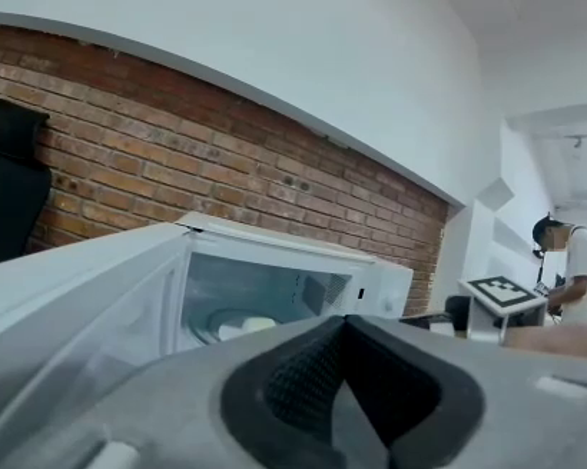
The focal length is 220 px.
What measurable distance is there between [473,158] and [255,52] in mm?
1449

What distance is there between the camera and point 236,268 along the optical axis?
0.597 m

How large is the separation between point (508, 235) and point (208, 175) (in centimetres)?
253.4

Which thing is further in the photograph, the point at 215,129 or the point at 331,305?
the point at 215,129

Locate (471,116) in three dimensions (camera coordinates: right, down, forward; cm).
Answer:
(122.7, -84.3, 105.9)

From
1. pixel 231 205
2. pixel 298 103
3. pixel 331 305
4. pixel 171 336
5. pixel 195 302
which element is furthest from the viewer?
pixel 231 205

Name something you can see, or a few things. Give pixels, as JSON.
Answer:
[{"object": "dish", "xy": [239, 325]}]

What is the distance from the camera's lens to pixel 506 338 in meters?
0.112

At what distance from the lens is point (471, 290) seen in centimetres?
15.0

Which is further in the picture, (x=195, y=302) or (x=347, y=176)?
(x=347, y=176)

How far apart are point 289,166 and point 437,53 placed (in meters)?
1.237

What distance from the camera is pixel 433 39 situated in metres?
0.861

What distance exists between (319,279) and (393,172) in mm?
812

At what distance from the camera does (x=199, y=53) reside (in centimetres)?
54.5

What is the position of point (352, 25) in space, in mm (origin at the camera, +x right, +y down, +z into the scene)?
(211, -937, 688)

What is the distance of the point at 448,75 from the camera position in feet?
3.070

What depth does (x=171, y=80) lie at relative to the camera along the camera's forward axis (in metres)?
0.644

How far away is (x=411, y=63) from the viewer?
822mm
